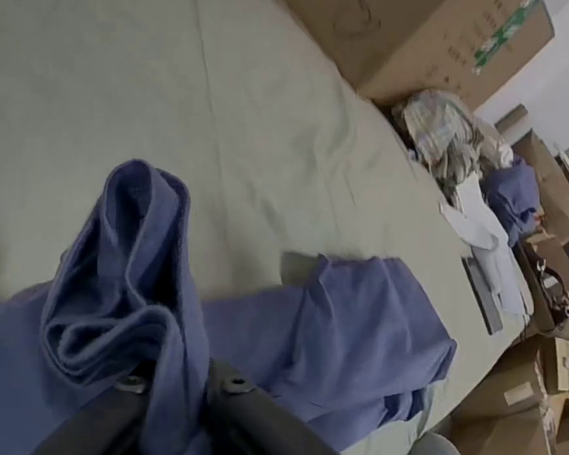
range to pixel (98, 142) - 29.5 cm.
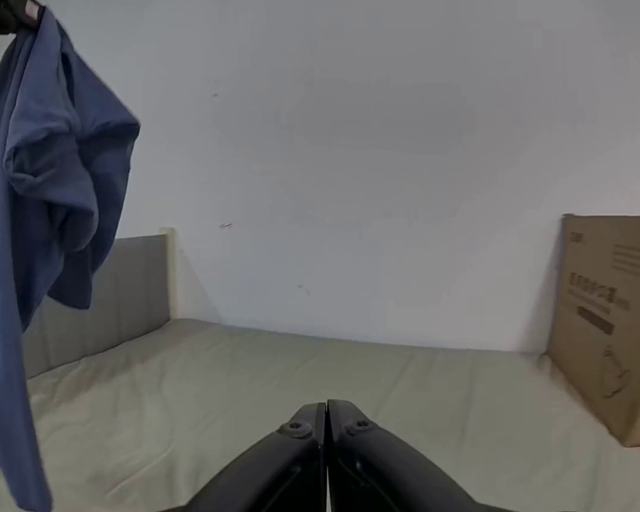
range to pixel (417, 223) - 109.7 cm.
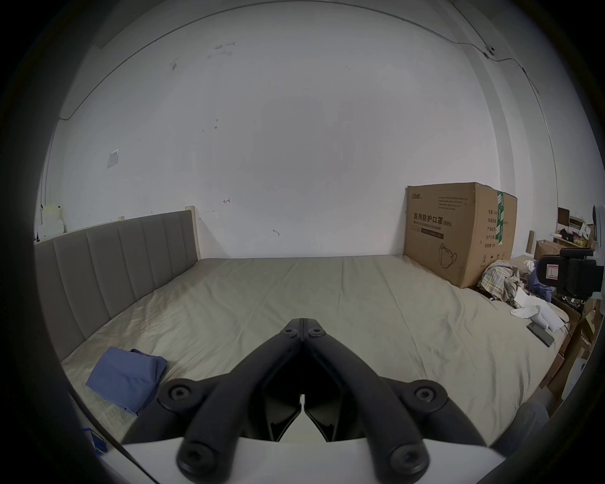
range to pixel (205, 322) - 48.0 cm.
